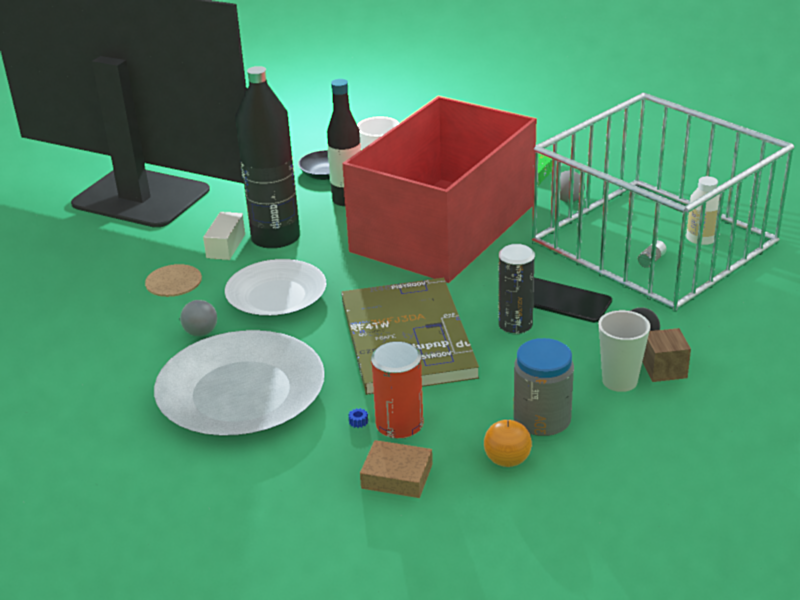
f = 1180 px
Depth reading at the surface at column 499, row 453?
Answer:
approximately 1.53 m
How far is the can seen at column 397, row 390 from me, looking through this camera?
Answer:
approximately 1.57 m
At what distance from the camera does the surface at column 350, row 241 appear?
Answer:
approximately 2.01 m
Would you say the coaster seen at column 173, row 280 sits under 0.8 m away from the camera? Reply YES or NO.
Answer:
NO
